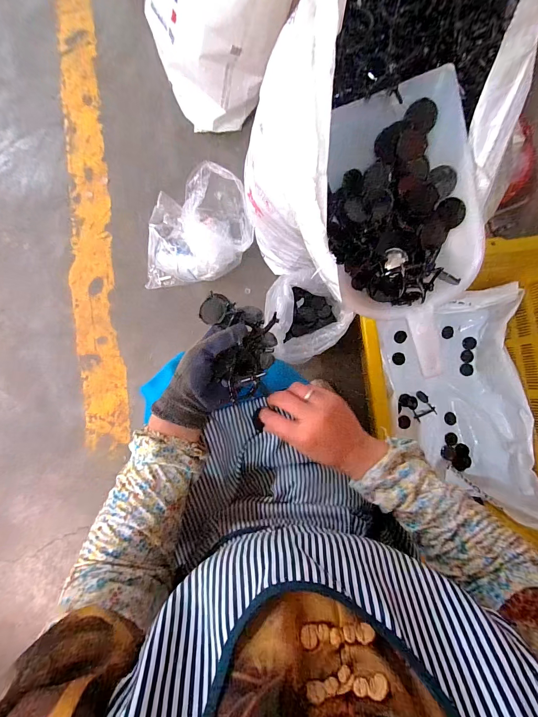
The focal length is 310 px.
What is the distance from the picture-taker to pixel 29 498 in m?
0.935

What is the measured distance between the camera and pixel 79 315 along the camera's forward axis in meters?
0.959

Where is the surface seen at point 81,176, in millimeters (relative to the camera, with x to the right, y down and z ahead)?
(-598, -578, 999)

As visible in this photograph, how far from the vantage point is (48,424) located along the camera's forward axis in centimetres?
93.1

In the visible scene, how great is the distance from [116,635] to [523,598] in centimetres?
32.9

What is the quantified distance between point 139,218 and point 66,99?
1.607ft

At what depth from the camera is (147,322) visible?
95.0cm

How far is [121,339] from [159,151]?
614mm

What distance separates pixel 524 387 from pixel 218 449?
794 millimetres

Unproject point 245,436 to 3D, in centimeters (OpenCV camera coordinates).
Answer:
(-3.4, 11.2, 44.8)

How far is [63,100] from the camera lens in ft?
3.367

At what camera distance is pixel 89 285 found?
962 mm

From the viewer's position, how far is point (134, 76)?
101.0cm

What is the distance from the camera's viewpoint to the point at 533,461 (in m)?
0.785

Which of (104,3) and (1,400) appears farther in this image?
(104,3)

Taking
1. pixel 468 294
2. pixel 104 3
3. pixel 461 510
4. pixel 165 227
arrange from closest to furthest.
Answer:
pixel 461 510 → pixel 468 294 → pixel 165 227 → pixel 104 3

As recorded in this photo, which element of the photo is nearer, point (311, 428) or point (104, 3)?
point (311, 428)

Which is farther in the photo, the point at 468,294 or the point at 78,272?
the point at 78,272

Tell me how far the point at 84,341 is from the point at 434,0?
1.007 metres

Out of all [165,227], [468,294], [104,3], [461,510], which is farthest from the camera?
[104,3]

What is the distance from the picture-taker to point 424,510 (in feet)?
1.118

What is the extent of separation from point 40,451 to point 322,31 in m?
1.126

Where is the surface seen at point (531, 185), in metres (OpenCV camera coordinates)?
(0.671, -0.442, 0.803)
